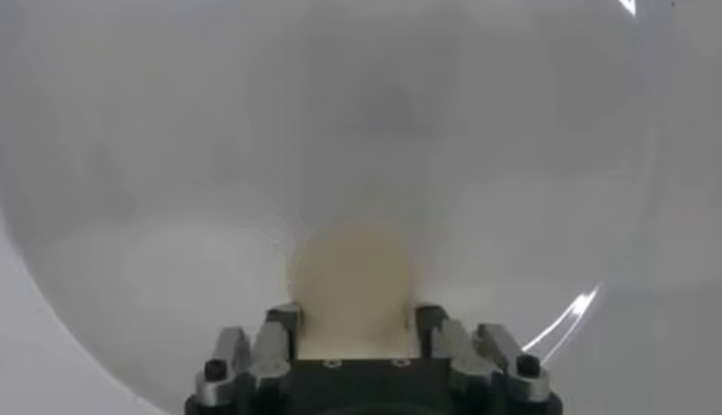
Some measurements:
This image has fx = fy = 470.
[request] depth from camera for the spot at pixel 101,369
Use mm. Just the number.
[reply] 219
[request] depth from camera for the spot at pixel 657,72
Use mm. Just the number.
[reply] 253
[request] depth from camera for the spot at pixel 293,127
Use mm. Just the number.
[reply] 223
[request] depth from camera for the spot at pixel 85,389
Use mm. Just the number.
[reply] 218
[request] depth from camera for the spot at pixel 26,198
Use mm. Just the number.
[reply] 201
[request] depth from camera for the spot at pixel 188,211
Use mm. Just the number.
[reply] 216
